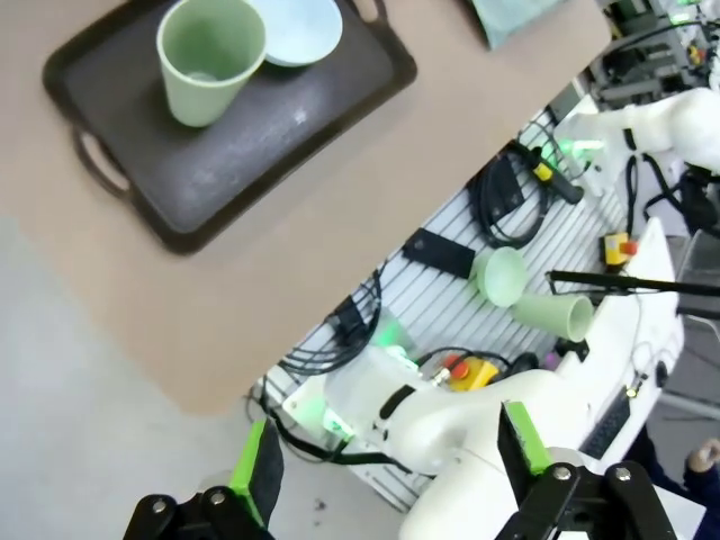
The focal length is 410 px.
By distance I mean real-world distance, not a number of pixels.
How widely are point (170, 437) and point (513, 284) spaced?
1.197 metres

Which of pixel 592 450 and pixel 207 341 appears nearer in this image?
pixel 207 341

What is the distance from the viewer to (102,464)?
113.4cm

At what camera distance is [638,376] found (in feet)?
3.475

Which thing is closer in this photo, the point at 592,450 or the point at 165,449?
the point at 592,450

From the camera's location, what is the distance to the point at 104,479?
3.726 feet

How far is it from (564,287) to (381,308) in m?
0.516

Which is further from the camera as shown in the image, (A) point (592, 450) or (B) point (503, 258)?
(A) point (592, 450)

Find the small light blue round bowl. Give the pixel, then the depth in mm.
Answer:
(298, 25), 387 mm

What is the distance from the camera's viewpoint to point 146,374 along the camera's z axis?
40.4 centimetres

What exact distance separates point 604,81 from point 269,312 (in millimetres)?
2544

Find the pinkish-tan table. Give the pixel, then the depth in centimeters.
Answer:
[339, 225], 49.2 centimeters

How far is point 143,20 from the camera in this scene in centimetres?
35.7

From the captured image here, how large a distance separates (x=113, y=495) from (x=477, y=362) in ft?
4.438

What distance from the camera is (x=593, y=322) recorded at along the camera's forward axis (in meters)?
0.894

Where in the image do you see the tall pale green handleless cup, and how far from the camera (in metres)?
[210,59], 0.358 metres

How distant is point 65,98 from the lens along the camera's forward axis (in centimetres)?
33.1

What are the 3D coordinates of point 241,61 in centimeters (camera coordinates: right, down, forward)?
(-10.8, -19.7, 33.0)

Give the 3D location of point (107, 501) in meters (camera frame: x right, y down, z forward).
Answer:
(-0.922, 0.824, 1.140)

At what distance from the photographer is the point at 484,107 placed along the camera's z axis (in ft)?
1.890
